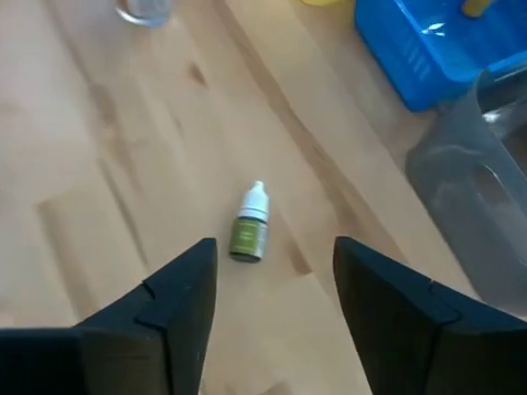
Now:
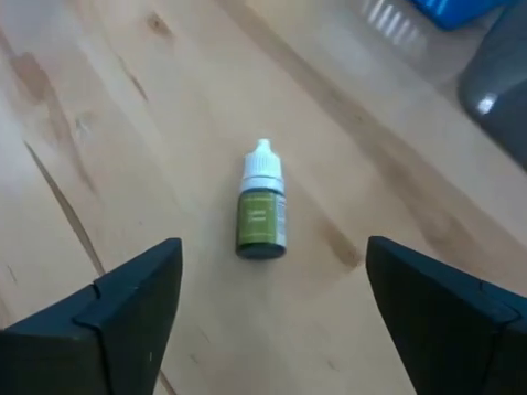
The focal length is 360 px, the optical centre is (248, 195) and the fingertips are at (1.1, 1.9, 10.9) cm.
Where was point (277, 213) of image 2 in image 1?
[259, 235]
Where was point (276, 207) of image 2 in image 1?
[259, 232]
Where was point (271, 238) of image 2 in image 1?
[253, 252]
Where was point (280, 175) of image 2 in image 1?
[266, 210]
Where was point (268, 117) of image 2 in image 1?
[265, 162]
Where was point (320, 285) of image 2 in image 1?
[279, 283]
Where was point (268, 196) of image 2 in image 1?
[255, 224]
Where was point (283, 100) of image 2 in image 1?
[279, 150]
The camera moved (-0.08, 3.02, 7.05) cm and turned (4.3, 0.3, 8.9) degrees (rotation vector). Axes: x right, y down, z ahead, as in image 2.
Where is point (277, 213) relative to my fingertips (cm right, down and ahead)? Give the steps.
Same point in image 1: (259, 235)
Lens distortion: small
Without the rotation = (259, 235) rotated by (-4.3, -0.3, -8.9) degrees = (265, 260)
Shift in y = 260 − 213 = 47 px
Pixels from centre = 260 − 195 = 65 px
Depth = (focal length × move down − pixels from centre × move ahead) ÷ shift = (360 × 3.02 − 65 × 7.05) ÷ 47 = (1087.2 − 458.25) ÷ 47 = 628.95 ÷ 47 = 13.4 cm
Right of the camera = (x − centre x) × depth ÷ focal length = (277 − 248) × 13.4 ÷ 360 = 1.1 cm
Down from the camera = (y − centre y) × depth ÷ focal length = (213 − 195) × 13.4 ÷ 360 = 0.7 cm
From the fingertips = (right, down, depth) − fingertips = (1.1, 0.7, 13.4) − (1.1, 1.9, 10.9) = (0.0, -1.2, 2.5) cm
Between the fingers? no
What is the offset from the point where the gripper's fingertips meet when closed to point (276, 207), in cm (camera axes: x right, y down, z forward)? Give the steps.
Same point in image 1: (259, 232)
Lens distortion: small
Without the rotation = (259, 232) rotated by (-4.3, -0.3, -8.9) degrees = (265, 257)
Shift in y = 257 − 207 = 50 px
Pixels from centre = 257 − 195 = 62 px
Depth = (focal length × move down − pixels from centre × move ahead) ÷ shift = (360 × 3.02 − 62 × 7.05) ÷ 50 = (1087.2 − 437.1) ÷ 50 = 650.1 ÷ 50 = 13.0 cm
Right of the camera = (x − centre x) × depth ÷ focal length = (276 − 248) × 13.0 ÷ 360 = 1.0 cm
Down from the camera = (y − centre y) × depth ÷ focal length = (207 − 195) × 13.0 ÷ 360 = 0.4 cm
From the fingertips = (right, down, depth) − fingertips = (1.0, 0.4, 13.0) − (1.1, 1.9, 10.9) = (-0.1, -1.5, 2.1) cm
Between the fingers? no
